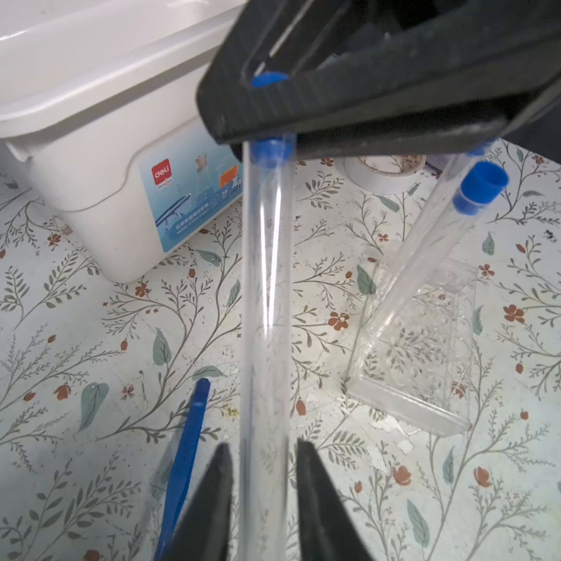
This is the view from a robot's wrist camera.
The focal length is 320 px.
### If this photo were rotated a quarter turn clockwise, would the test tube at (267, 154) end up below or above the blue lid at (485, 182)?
above

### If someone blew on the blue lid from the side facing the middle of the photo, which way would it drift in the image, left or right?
right

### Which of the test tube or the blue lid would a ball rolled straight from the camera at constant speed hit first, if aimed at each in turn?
the test tube

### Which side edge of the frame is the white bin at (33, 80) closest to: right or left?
left

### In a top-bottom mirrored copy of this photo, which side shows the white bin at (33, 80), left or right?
left

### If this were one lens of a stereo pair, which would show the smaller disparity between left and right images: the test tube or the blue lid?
the blue lid

